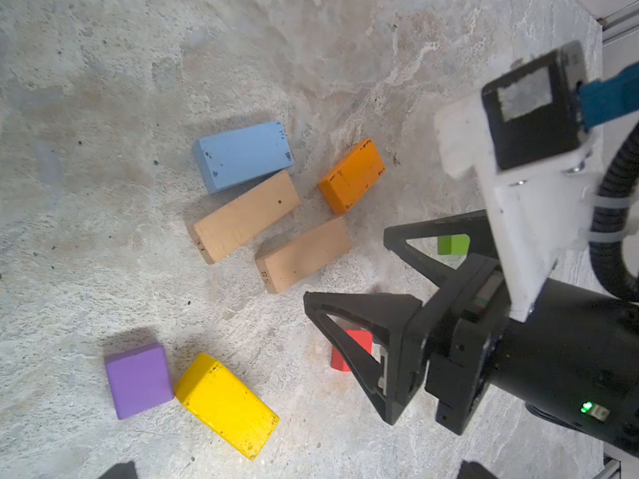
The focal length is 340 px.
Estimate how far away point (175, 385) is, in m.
0.205
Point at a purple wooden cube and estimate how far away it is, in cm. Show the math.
Pixel: (139, 380)
Opposite edges: (132, 350), (148, 408)
Apparent size = √((148 − 132)² + (408 − 350)²) = 60 px
Physical size ≈ 3.1 cm
Depth = focal length × physical size ÷ apparent size = 340 × 3.1 ÷ 60 = 17.6 cm
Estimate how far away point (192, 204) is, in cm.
21.2
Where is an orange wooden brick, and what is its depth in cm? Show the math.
Pixel: (359, 169)
Opposite edges: (339, 163), (367, 190)
Apparent size = √((367 − 339)² + (190 − 163)²) = 39 px
Physical size ≈ 3.0 cm
Depth = focal length × physical size ÷ apparent size = 340 × 3.0 ÷ 39 = 26.2 cm
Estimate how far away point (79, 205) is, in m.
0.180
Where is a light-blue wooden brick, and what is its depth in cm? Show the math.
Pixel: (244, 154)
Opposite edges: (199, 168), (286, 139)
Apparent size = √((286 − 199)² + (168 − 139)²) = 92 px
Physical size ≈ 6.2 cm
Depth = focal length × physical size ÷ apparent size = 340 × 6.2 ÷ 92 = 22.9 cm
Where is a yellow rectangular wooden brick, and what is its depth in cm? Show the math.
Pixel: (214, 395)
Opposite edges: (186, 372), (268, 439)
Apparent size = √((268 − 186)² + (439 − 372)²) = 106 px
Physical size ≈ 6.2 cm
Depth = focal length × physical size ÷ apparent size = 340 × 6.2 ÷ 106 = 19.9 cm
